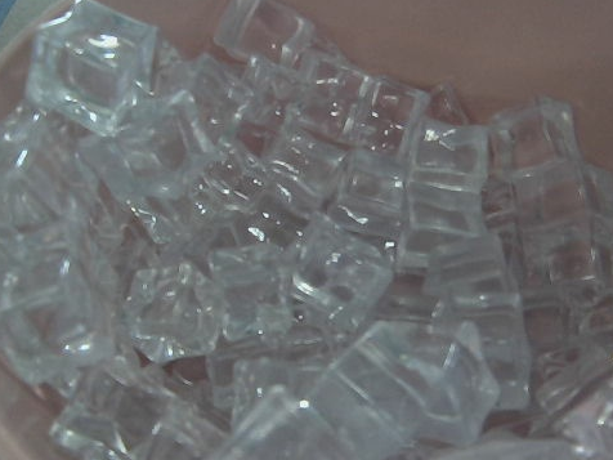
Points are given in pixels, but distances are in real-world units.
point-to-point distance pixel (35, 407)–pixel (538, 443) = 9 centimeters
more remote of pixel (538, 443) and pixel (35, 407) = Pixel (35, 407)
shallower of pixel (249, 25) and pixel (52, 420) = Pixel (52, 420)
pixel (524, 90) z distance from camera = 22 centimeters
distance from pixel (524, 90) to pixel (249, 25) = 10 centimeters
sensor-to-pixel (177, 1) distance = 19 centimeters
pixel (358, 74) observed depth = 21 centimeters
